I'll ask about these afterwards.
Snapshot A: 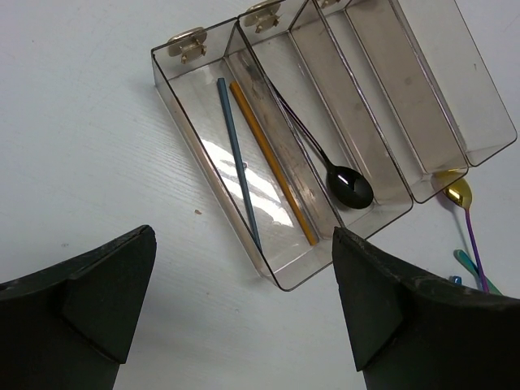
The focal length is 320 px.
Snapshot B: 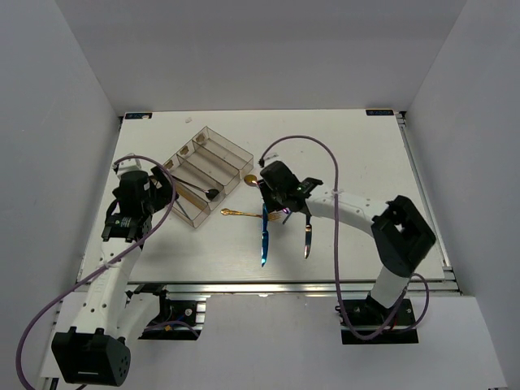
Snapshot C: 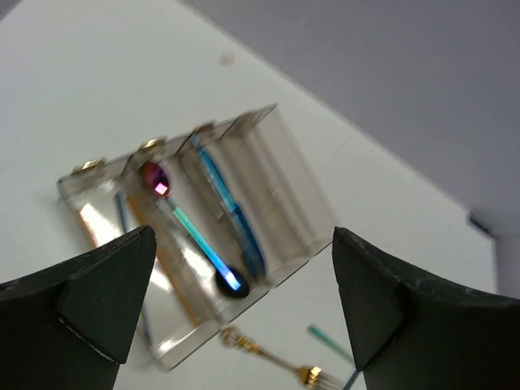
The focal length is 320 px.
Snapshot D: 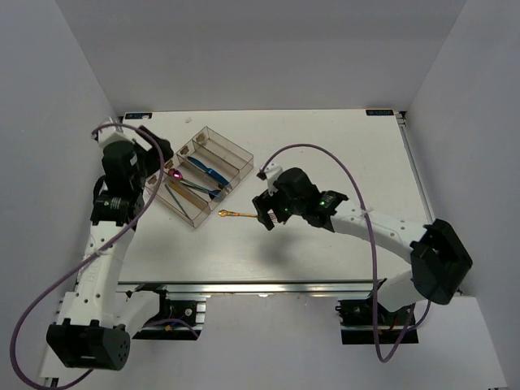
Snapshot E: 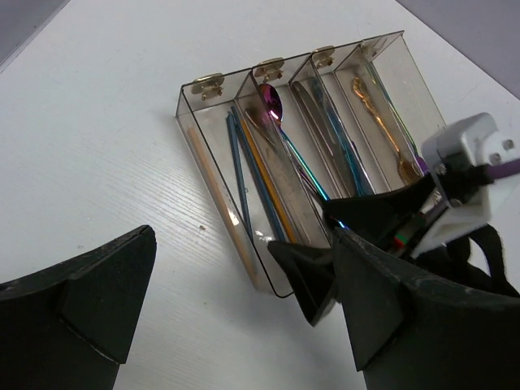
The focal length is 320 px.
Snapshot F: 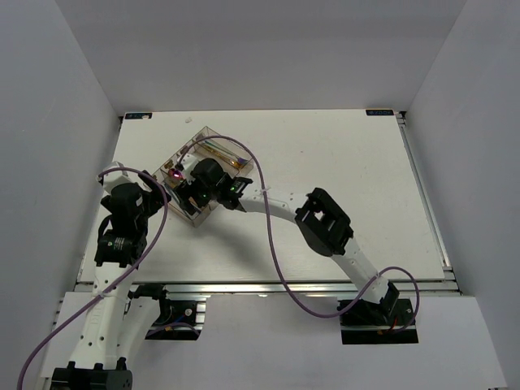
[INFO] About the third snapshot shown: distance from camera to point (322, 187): 58.5 cm
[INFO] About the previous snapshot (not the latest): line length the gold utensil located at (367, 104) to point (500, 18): 26.3 cm
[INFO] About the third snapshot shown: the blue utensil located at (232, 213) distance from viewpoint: 47.1 cm
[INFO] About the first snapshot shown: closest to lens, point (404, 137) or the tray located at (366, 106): the tray located at (366, 106)
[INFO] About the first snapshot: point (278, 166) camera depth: 33.4 cm
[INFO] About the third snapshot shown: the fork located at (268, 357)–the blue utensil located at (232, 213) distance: 20.9 cm
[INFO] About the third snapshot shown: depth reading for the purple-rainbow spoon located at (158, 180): 41.0 cm
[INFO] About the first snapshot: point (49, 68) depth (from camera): 28.9 cm
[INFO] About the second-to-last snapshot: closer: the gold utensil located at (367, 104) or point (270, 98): point (270, 98)
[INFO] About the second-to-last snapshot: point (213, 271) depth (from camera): 34.4 cm
